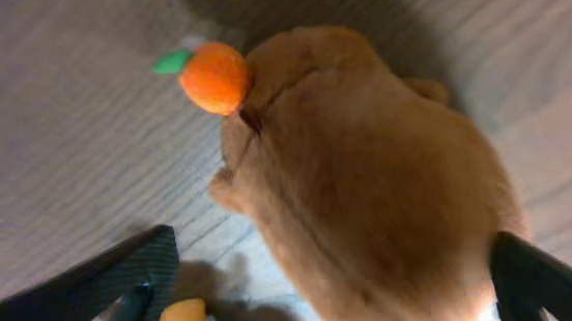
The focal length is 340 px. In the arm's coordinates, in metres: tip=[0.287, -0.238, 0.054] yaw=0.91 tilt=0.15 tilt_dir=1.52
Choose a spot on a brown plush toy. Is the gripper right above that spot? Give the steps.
Brown plush toy: pixel (363, 176)
Going straight down, the gripper lands at: (327, 256)
Error right in the image ~ 0.009 m
Error up in the image ~ 0.026 m
Image right, in the arm's axes = (cos(yaw), sin(yaw)) = (cos(0.91), sin(0.91)) = (0.614, 0.790)
Image up, in the arm's axes = (-sin(yaw), cos(yaw)) = (-0.790, 0.614)
Move = error right * image right + error up * image up = 0.009 * (0.614, 0.790) + 0.026 * (-0.790, 0.614) = (-0.015, 0.023) m
Goal = tip + move = (0.287, -0.238) + (-0.015, 0.023) = (0.272, -0.215) m
Length of the move = sqrt((-0.015)**2 + 0.023**2) = 0.027 m
Lined up (within 0.02 m)? 0.027 >= 0.02, so no
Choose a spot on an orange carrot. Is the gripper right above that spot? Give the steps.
Orange carrot: pixel (215, 77)
Going straight down, the gripper lands at: (327, 256)
Error right in the image ~ -0.029 m
Error up in the image ~ 0.049 m
Image right, in the arm's axes = (cos(yaw), sin(yaw)) = (cos(0.91), sin(0.91)) = (0.614, 0.790)
Image up, in the arm's axes = (-sin(yaw), cos(yaw)) = (-0.790, 0.614)
Move = error right * image right + error up * image up = -0.029 * (0.614, 0.790) + 0.049 * (-0.790, 0.614) = (-0.057, 0.007) m
Goal = tip + move = (0.287, -0.238) + (-0.057, 0.007) = (0.230, -0.231) m
Length of the move = sqrt((-0.057)**2 + 0.007**2) = 0.057 m
Lined up (within 0.02 m)? 0.057 >= 0.02, so no
